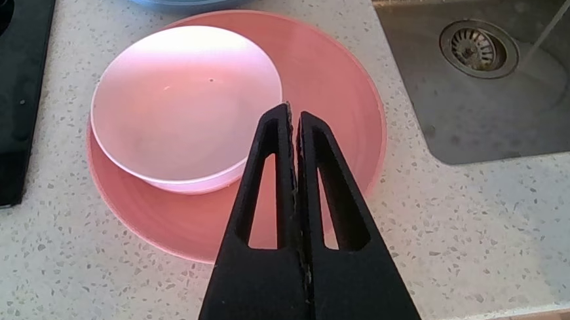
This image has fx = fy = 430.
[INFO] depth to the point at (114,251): 281 mm
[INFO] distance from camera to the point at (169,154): 307 mm
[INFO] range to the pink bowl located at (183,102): 319 mm
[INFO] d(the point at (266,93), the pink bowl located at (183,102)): 70 mm
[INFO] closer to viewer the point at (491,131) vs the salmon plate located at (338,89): the salmon plate located at (338,89)
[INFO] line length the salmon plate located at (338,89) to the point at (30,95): 247 mm
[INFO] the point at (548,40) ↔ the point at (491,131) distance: 217 mm
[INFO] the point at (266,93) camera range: 293 mm
